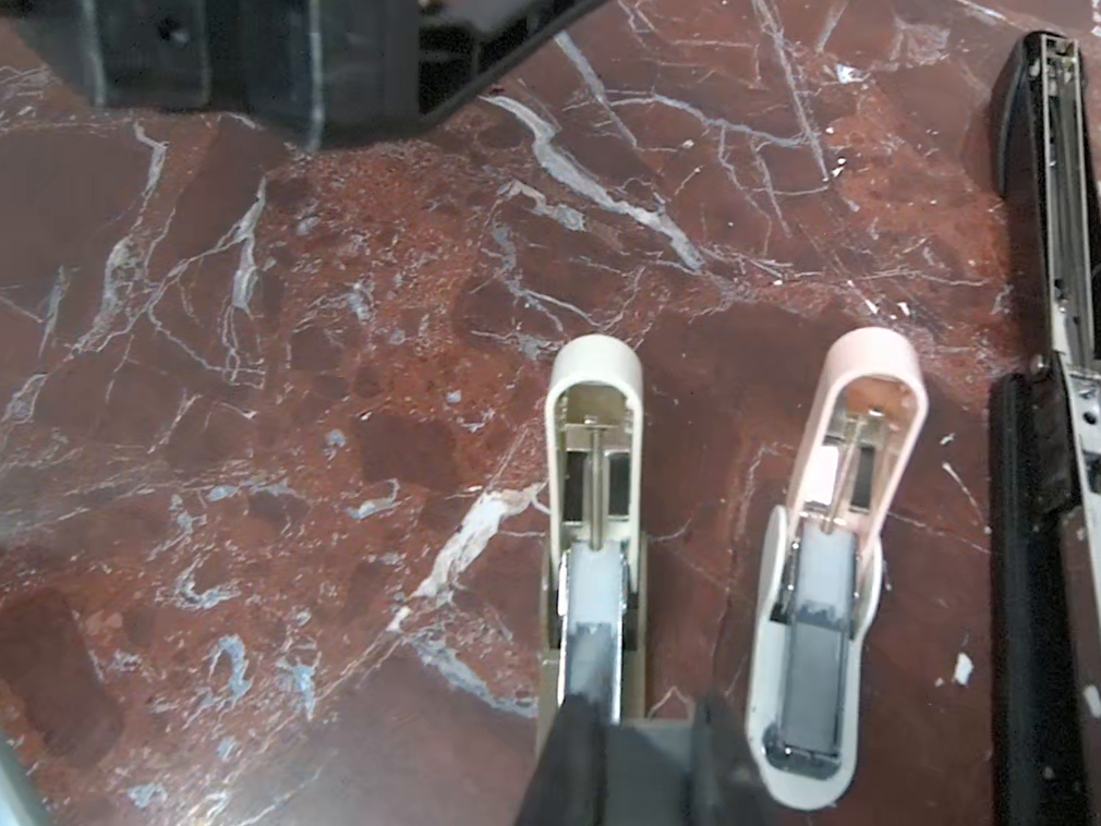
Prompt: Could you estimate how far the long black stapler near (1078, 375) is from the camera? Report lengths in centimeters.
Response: around 21.7 cm

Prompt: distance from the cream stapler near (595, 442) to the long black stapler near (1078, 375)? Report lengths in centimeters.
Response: around 14.5 cm

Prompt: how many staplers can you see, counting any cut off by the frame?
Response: Three staplers

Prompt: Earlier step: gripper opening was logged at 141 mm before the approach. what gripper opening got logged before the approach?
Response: 141 mm

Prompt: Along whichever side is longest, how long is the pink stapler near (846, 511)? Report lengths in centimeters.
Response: around 11.2 cm

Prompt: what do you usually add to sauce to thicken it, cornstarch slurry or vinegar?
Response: Cornstarch slurry

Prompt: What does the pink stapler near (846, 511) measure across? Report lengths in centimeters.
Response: around 3.1 cm

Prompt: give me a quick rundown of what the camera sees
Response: Opened staplers are lying on a reddish-brown marbled surface: a cream one, a pink and white one, and a long black one at the right edge. A dark plastic-looking object pokes in at the top left, and dark gripper jaws are at the bottom by the cream stapler.

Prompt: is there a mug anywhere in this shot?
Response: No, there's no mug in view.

